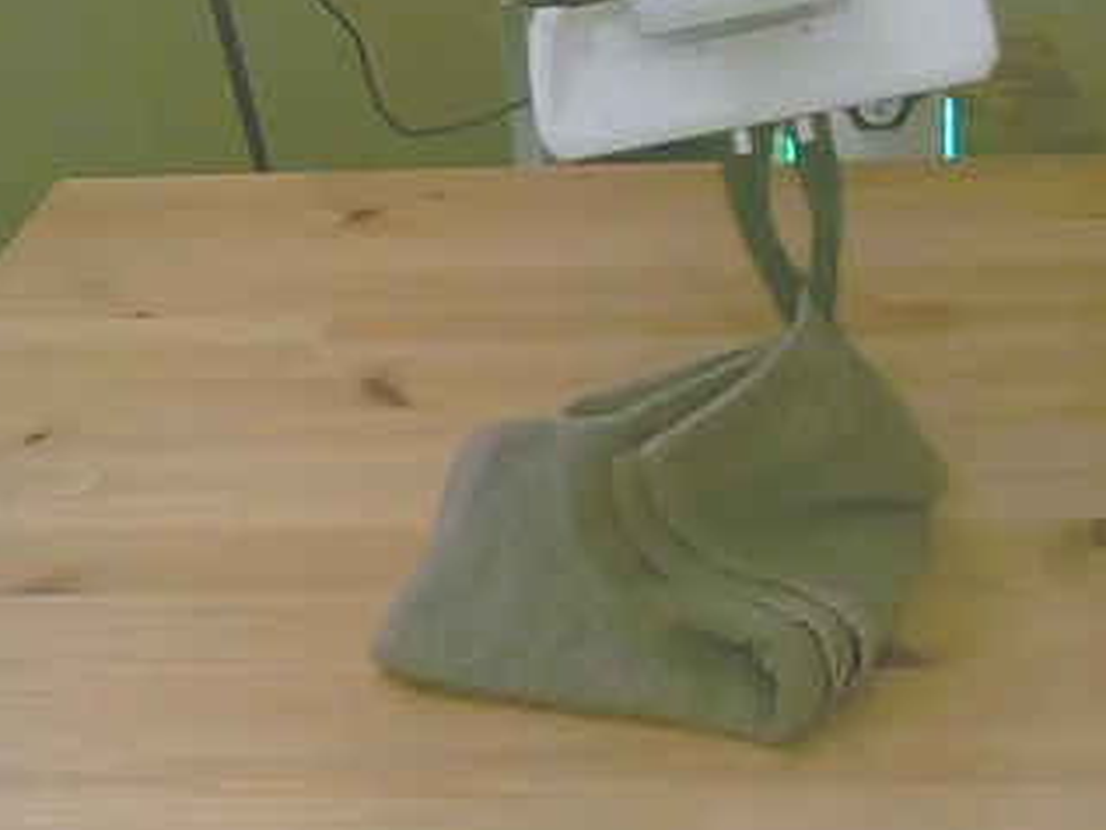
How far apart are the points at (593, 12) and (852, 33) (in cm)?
11.2
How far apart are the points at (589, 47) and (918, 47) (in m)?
0.141
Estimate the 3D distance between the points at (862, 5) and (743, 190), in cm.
9.4
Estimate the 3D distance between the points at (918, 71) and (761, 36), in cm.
6.8
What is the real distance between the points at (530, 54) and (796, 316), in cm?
16.3
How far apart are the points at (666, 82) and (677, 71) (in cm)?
0.6
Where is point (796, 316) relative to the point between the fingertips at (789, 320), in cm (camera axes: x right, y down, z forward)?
0.2, -0.2, -1.2
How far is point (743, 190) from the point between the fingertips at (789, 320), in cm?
6.3
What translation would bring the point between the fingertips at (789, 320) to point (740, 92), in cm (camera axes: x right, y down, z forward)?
-2.3, -9.9, -2.6
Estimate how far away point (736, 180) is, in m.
0.602
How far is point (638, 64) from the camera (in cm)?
59.5
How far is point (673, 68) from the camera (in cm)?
59.3
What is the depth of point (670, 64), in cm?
59.3
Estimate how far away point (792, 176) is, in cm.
59.9
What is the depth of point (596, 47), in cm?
59.7
